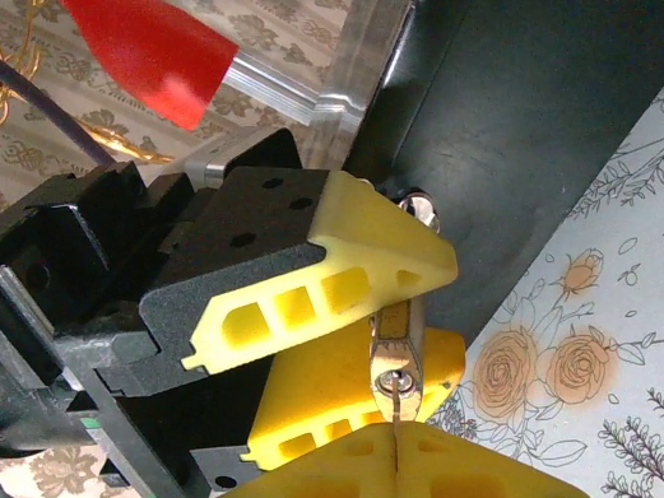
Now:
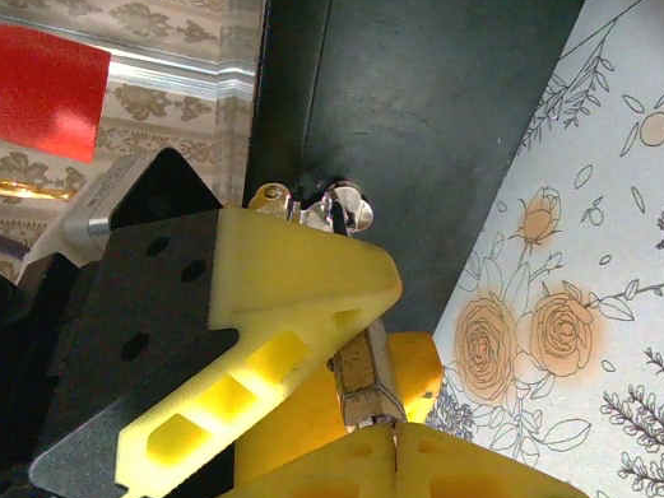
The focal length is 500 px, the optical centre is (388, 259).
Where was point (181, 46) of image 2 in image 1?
[279, 62]
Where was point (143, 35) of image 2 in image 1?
[250, 43]
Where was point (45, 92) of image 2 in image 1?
[176, 64]
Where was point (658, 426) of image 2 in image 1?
[645, 451]
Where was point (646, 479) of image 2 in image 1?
[625, 495]
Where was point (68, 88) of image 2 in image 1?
[195, 67]
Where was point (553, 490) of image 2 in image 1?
on the gripper
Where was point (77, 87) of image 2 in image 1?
[206, 66]
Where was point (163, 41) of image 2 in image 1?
[265, 54]
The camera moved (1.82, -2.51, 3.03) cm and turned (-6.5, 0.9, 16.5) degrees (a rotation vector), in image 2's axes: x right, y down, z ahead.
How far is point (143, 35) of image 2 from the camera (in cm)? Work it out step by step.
Match in image 1: (250, 43)
Lens distortion: small
Corrected for the turn = (250, 43) rotated by (6.5, -0.9, -16.5) degrees = (167, 25)
Shift in x = 167 - 143 = 24 px
Pixels from centre = 167 - 388 = -221 px
Depth = (focal length * move right - pixels from centre * move ahead) / shift = (500 * 1.82 - (-221) * 3.03) / 24 = (910 - (-669.63)) / 24 = 1579.63 / 24 = 65.8 cm
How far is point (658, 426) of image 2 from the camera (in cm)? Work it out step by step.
Match in image 1: (645, 451)
Lens distortion: small
Corrected for the turn = (645, 451) rotated by (6.5, -0.9, -16.5) degrees = (663, 312)
Shift in y = 312 - 426 = -114 px
Pixels from centre = 312 - 259 = 53 px
Depth = (focal length * move down - pixels from centre * move ahead) / shift = (500 * (-2.51) - 53 * 3.03) / (-114) = (-1255 - 160.59) / (-114) = -1415.59 / (-114) = 12.4 cm
